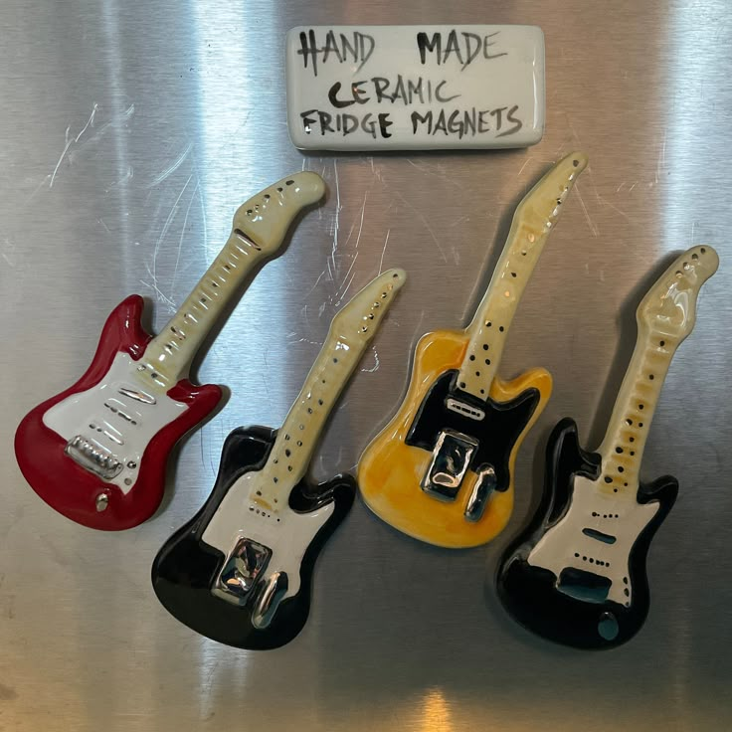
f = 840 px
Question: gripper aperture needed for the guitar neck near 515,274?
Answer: 0.8 centimetres

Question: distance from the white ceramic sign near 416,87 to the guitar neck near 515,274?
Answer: 4.9 centimetres

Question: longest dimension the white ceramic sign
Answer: 5.9 centimetres

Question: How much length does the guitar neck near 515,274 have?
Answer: 6.1 centimetres

